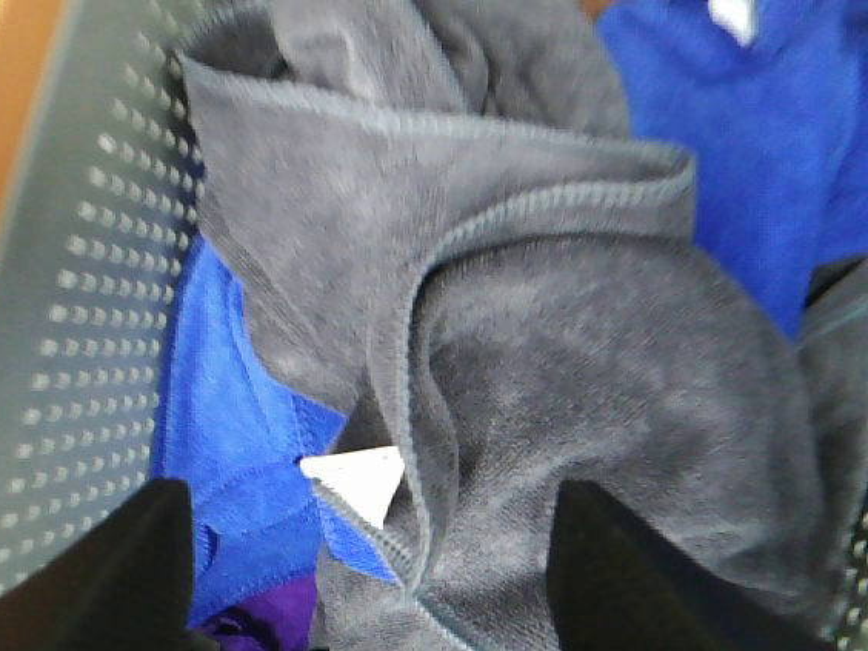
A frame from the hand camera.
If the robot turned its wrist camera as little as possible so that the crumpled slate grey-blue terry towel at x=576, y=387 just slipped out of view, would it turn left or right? Left.
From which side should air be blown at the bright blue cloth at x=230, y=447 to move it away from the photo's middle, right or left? Right.
